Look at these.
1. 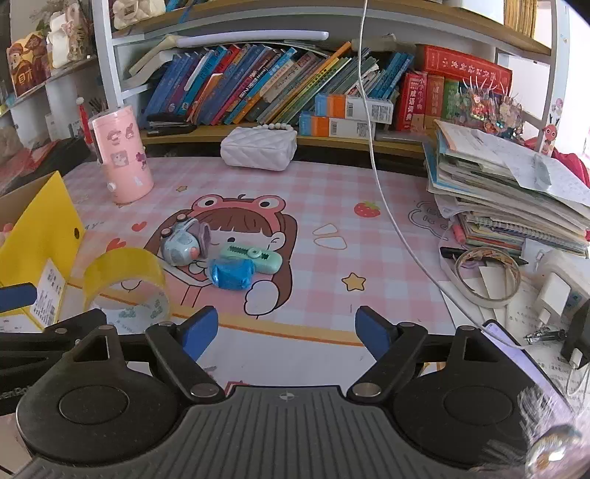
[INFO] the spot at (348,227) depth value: 34.9 cm.
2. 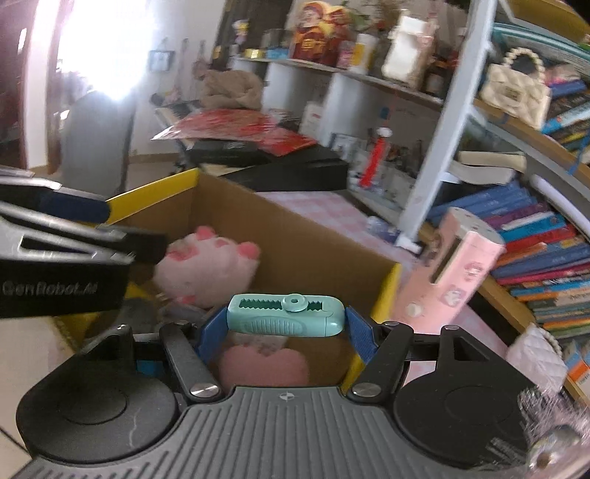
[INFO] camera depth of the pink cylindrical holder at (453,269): 25.9 cm.
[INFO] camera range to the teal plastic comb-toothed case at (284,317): 13.5 cm.
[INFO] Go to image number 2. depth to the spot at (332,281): 26.5 cm.
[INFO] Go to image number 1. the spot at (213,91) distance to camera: 53.1 cm.
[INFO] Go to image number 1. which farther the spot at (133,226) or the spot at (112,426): The spot at (133,226).
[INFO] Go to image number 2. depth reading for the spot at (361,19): 67.6 cm.
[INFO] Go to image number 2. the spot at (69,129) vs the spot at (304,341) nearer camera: The spot at (304,341).
